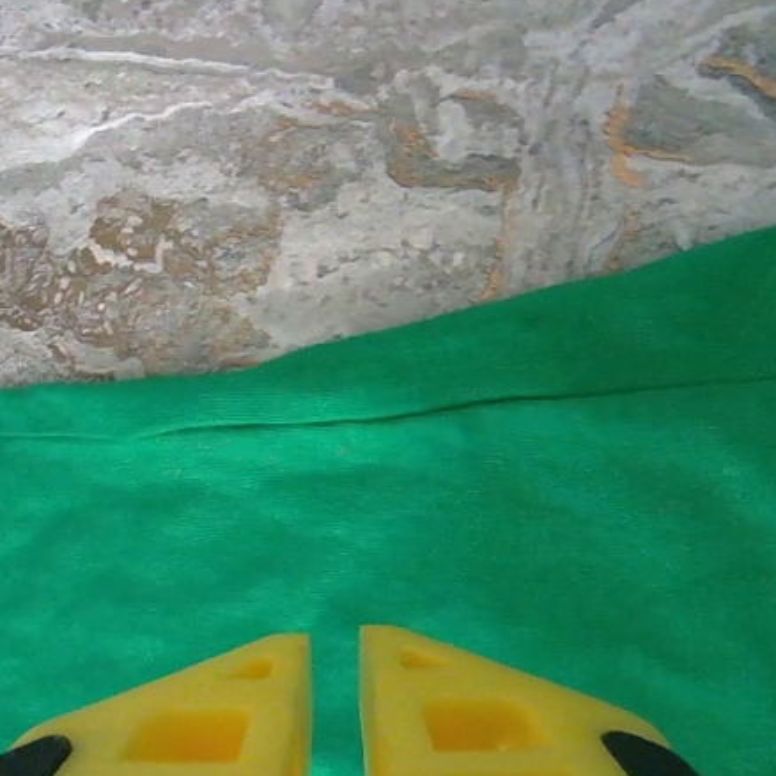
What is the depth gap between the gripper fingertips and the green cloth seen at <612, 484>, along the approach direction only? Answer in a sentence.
Moving straight along its axis, the tool tip reaches the level of the green cloth seen at <612, 484> after 0.036 m.
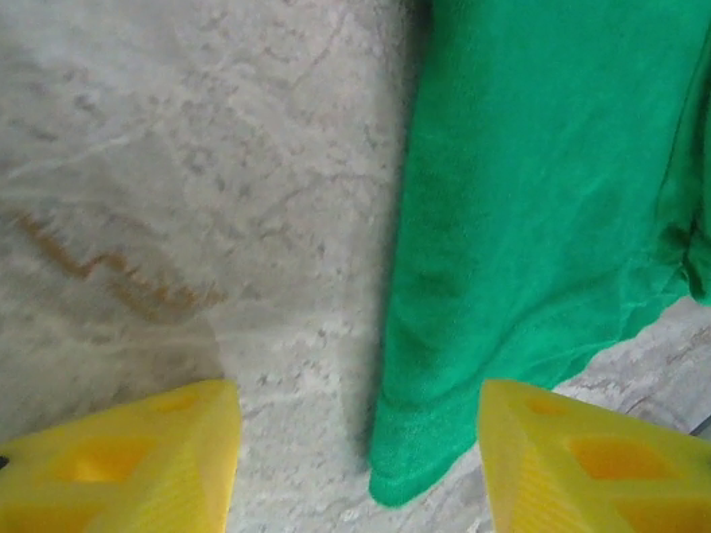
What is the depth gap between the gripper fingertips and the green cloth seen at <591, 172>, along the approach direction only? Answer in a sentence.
Moving straight along its axis, the tool tip reaches the level of the green cloth seen at <591, 172> after 0.078 m.
